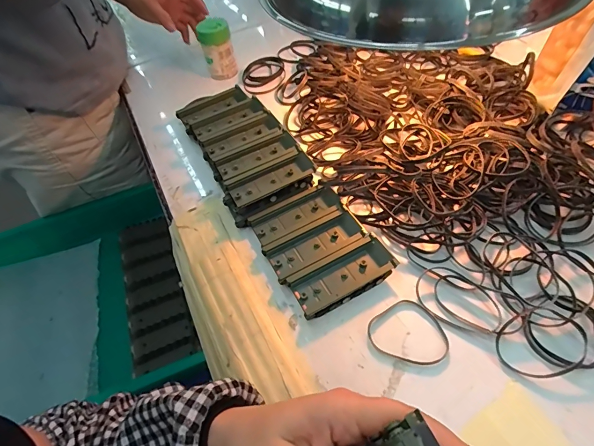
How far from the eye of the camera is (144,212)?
2.288ft

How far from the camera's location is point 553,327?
12.06 inches

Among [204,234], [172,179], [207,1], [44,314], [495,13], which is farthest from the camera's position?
[207,1]

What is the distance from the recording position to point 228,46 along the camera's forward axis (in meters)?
0.56

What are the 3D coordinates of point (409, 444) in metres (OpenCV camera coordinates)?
(0.053, 0.103, 0.171)

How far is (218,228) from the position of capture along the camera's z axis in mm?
402

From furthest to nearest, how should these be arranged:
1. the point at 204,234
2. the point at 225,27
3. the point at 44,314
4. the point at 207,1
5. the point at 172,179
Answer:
the point at 207,1, the point at 44,314, the point at 225,27, the point at 172,179, the point at 204,234

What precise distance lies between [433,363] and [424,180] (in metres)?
0.18

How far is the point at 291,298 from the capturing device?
346 mm

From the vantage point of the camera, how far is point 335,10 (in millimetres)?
326

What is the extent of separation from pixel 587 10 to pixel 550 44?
1.90 inches

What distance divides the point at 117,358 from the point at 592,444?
0.56m

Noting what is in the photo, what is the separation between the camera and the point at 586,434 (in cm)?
26.2

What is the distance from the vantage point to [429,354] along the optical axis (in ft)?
0.99

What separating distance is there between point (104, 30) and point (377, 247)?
0.52 meters

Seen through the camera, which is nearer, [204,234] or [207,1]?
[204,234]

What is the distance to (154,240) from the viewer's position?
67.5 centimetres

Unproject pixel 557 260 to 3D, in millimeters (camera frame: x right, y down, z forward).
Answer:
(245, 35, 343)

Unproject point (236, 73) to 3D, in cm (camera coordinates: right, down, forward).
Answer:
(-9.9, -24.6, 59.1)

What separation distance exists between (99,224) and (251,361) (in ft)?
1.68

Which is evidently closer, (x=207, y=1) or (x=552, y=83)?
(x=552, y=83)

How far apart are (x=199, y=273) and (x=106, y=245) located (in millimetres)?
406
